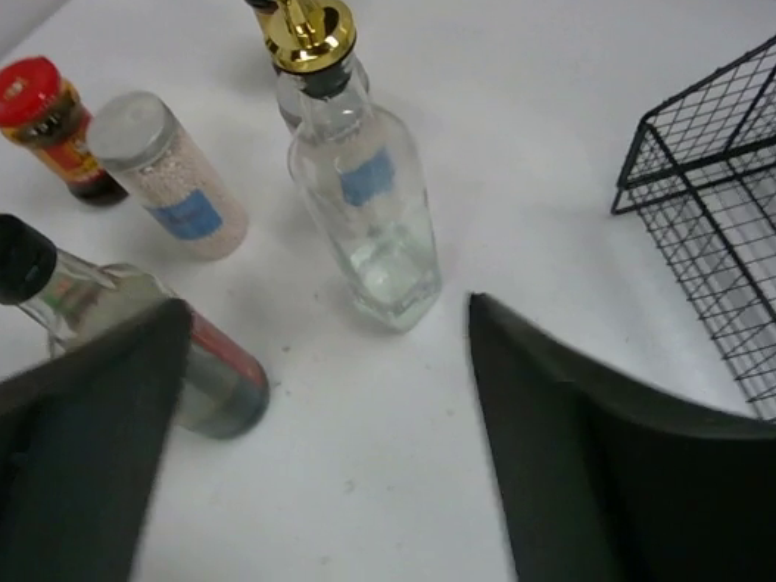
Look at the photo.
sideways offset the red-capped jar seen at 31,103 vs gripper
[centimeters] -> left 23.0 cm
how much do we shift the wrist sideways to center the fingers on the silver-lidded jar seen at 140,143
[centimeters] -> left 12.5 cm
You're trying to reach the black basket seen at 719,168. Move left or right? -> right
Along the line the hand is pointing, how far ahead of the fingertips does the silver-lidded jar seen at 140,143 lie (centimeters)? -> roughly 19.9 cm
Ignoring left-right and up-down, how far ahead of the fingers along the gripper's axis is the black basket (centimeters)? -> roughly 23.4 cm
